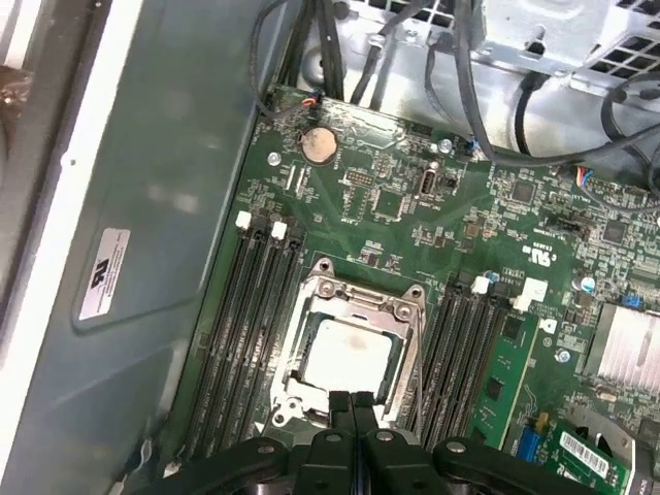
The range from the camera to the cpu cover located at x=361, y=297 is 23 cm.
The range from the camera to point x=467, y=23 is 17 cm.
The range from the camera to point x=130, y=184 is 13 cm.
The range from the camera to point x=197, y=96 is 16 cm.
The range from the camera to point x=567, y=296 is 24 cm.
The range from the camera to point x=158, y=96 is 13 cm.
